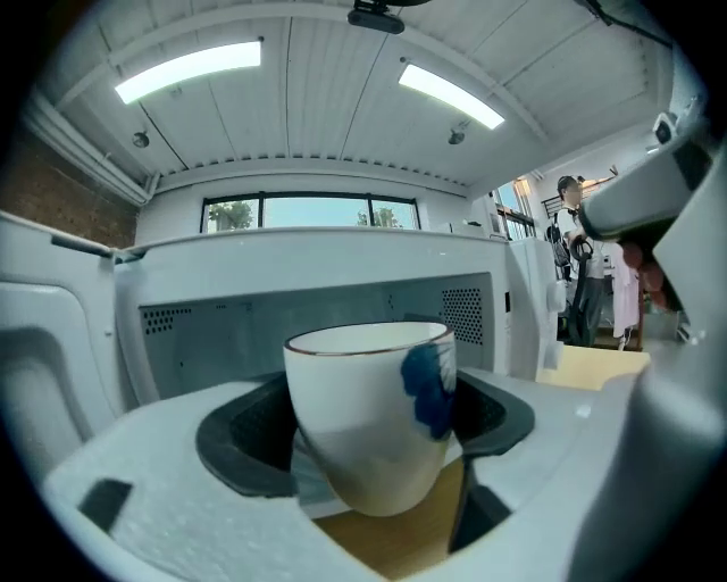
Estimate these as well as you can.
- is the camera less than 20 millimetres away from the cup at column 370, row 414
Write 1 for yes and 0 for no.
- 0
- is the camera less than 200 millimetres away from the spot at pixel column 348, row 244
Write 1 for yes and 0 for no.
- 1
- is the camera less than 4900 millimetres away from the spot at pixel column 392, row 159
Write 1 for yes and 0 for no.
- 1
- is the camera less than 37 millimetres away from the spot at pixel column 206, row 265
Write 1 for yes and 0 for no.
- 0
- is the camera less than 1100 millimetres away from the spot at pixel column 394, row 161
Write 1 for yes and 0 for no.
- 0
- is the camera less than 1000 millimetres away from the spot at pixel column 260, row 183
Write 1 for yes and 0 for no.
- 0
- I'm wondering how far the spot at pixel column 348, row 244 is from the cup at column 370, row 414. Give it in millimetres. No need to be exact. Write numbers in words.
- Seventy-seven millimetres.
